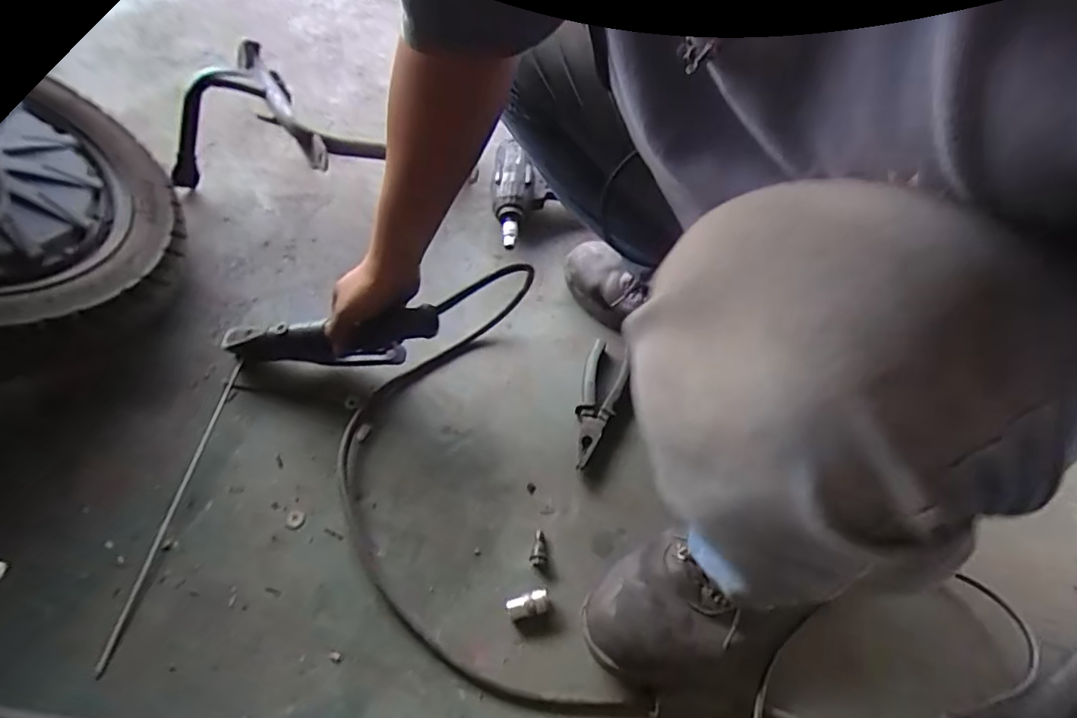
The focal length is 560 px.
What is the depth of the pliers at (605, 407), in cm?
65.9
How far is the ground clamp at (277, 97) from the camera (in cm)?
75.2
